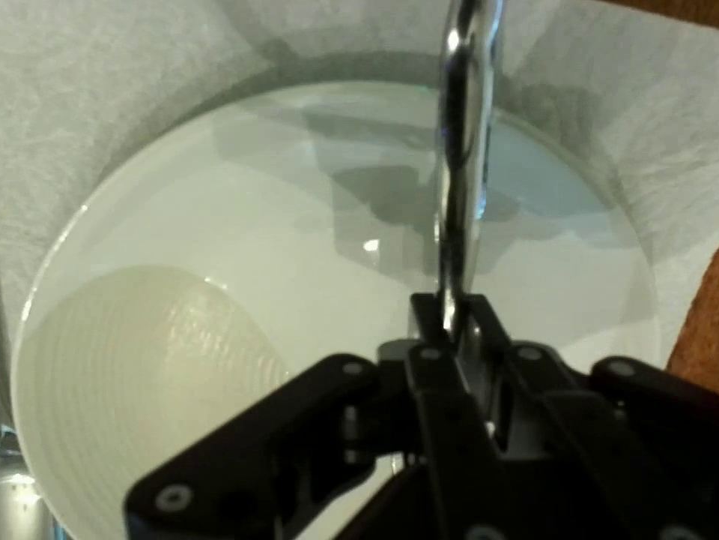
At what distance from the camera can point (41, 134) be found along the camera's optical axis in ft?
0.546

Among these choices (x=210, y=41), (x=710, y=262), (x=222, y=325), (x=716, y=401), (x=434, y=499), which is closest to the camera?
(x=434, y=499)

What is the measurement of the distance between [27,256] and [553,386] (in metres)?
0.166

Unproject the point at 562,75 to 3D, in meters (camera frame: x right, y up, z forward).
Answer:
(0.066, 0.063, 0.180)

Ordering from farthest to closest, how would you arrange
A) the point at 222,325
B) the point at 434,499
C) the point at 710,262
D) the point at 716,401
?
the point at 710,262 → the point at 222,325 → the point at 716,401 → the point at 434,499

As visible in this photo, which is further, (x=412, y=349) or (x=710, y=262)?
(x=710, y=262)

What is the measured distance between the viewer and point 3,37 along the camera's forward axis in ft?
0.511

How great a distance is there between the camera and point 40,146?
16.8cm

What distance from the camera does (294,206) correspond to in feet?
0.584

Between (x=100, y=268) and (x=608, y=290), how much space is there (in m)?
0.165

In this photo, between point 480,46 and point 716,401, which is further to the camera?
point 480,46

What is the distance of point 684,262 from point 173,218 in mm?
186

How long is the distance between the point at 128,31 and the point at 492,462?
0.498 feet

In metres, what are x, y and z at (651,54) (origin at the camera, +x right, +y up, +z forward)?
(0.095, 0.070, 0.182)

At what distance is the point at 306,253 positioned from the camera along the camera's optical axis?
0.613 ft

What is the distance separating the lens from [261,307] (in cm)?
19.2

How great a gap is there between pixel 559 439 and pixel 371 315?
0.109 metres

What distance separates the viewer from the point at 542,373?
12.0 centimetres

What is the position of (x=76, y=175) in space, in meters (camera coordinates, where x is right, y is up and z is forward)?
(-0.089, 0.030, 0.172)

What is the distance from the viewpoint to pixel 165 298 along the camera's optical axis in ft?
0.600

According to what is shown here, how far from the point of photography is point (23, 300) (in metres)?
0.184

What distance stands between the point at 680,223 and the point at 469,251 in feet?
0.321

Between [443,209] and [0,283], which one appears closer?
[443,209]
